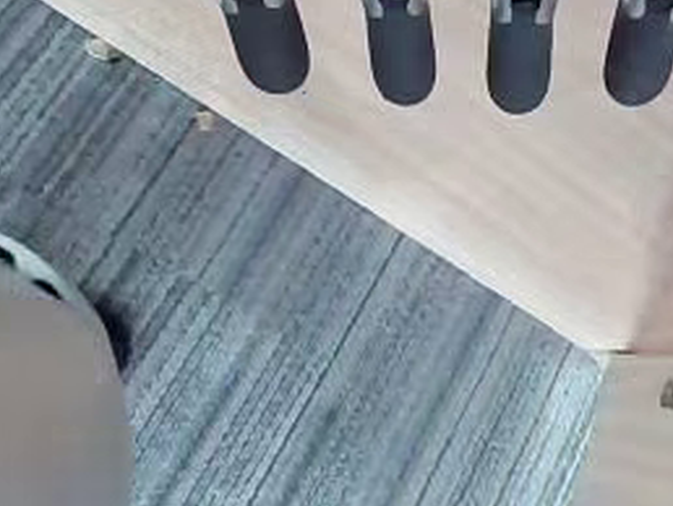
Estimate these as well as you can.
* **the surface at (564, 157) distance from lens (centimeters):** 60.0
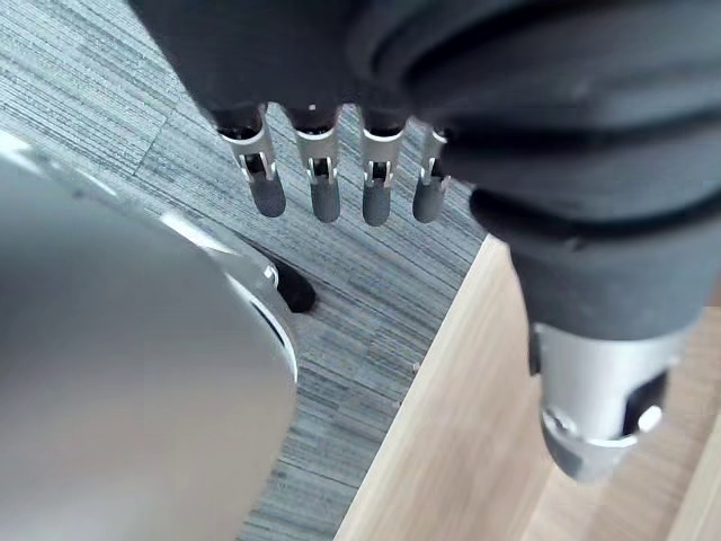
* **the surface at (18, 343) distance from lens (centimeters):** 7.0
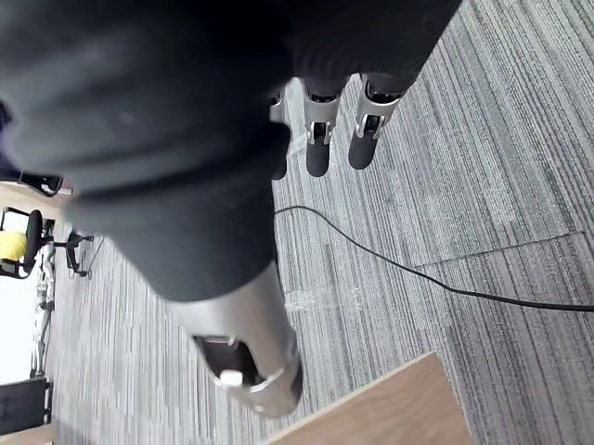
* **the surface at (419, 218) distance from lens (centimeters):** 64.2
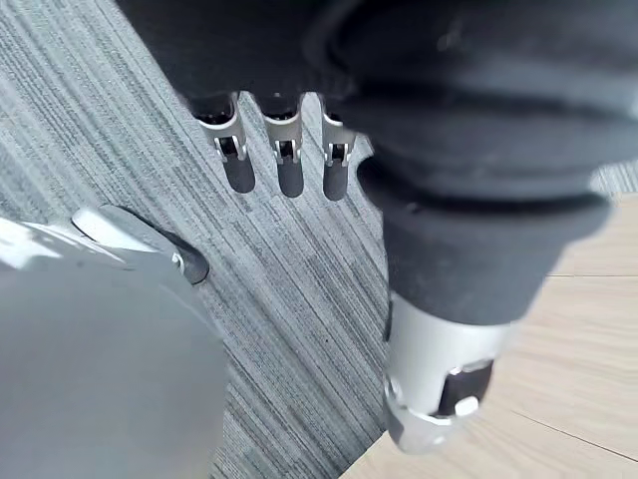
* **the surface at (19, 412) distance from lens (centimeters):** 9.9
